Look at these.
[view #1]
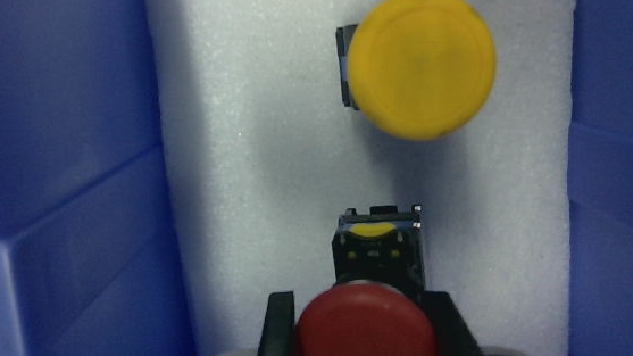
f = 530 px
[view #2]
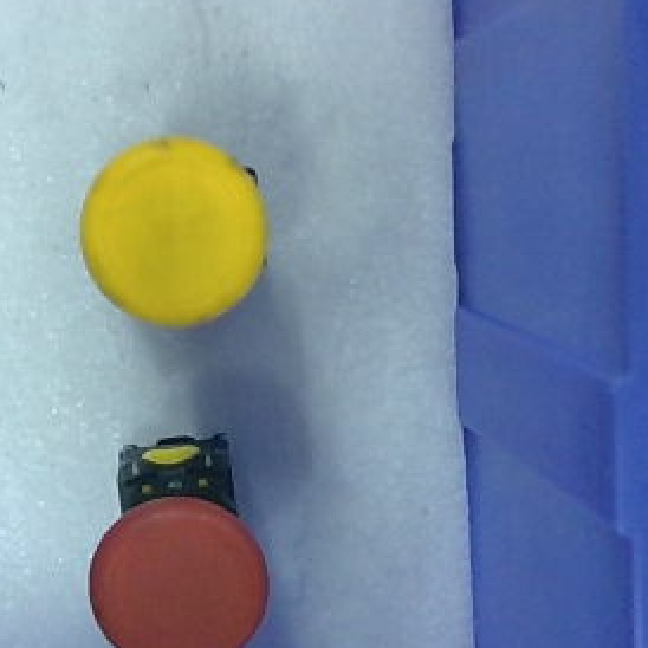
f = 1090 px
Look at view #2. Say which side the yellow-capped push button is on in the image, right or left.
left
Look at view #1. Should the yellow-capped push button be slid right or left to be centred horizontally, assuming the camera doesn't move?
left
